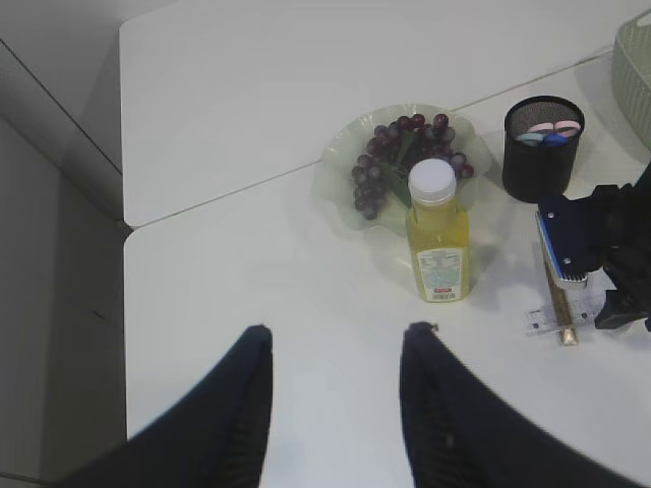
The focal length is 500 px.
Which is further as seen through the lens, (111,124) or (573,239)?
(111,124)

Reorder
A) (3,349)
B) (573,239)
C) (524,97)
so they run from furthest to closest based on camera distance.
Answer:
(3,349) → (524,97) → (573,239)

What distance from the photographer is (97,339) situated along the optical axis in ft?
4.08

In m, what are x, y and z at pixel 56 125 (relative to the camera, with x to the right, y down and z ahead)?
(-0.683, -0.259, 1.279)

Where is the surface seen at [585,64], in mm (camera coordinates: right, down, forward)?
(373, -235, 727)

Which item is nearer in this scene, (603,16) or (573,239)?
(573,239)

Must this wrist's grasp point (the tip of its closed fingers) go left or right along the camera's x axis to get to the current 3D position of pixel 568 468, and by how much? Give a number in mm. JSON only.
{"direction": "right", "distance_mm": 29}

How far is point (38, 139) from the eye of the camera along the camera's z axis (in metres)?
1.30

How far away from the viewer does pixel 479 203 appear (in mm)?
643

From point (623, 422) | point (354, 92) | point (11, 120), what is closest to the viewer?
point (623, 422)

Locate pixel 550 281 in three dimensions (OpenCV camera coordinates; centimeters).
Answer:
(24.9, 5.9, 55.8)

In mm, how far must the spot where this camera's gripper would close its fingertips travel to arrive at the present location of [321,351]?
478

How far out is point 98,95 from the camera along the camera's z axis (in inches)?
48.93

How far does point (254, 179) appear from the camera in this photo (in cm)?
76.2

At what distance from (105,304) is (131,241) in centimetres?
69.1

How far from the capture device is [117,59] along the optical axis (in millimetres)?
1180

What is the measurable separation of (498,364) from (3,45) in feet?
3.83

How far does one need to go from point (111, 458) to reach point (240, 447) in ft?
0.08

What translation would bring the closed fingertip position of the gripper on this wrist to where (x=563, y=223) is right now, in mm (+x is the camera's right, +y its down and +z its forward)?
(190, -36, 289)

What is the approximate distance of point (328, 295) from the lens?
0.62 m

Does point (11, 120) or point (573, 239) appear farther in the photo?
point (11, 120)

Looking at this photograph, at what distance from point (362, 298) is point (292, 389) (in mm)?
134

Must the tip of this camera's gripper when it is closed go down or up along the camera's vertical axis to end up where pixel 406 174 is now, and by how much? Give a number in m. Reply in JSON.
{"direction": "up", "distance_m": 0.100}

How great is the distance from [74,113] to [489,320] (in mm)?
1149

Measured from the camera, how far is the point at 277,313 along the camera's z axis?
0.63 meters

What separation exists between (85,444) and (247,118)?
2.516 feet

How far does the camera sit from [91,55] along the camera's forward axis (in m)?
1.16
